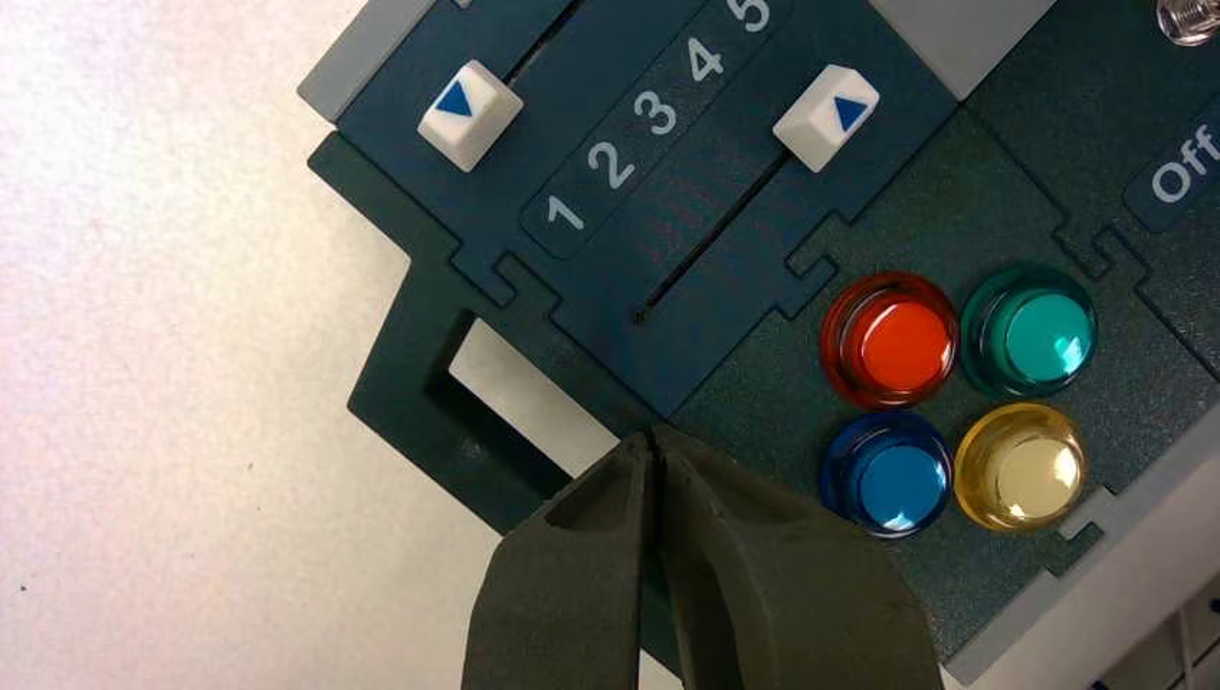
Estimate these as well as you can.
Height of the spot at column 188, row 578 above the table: 0.000m.
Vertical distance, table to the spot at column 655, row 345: 0.090m.
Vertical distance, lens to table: 0.236m.
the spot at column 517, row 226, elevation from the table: 0.090m.
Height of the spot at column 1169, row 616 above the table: 0.000m.
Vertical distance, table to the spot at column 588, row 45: 0.090m.
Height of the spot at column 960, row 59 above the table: 0.090m.
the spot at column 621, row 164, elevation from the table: 0.090m.
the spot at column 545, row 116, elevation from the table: 0.090m.
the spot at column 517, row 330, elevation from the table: 0.090m.
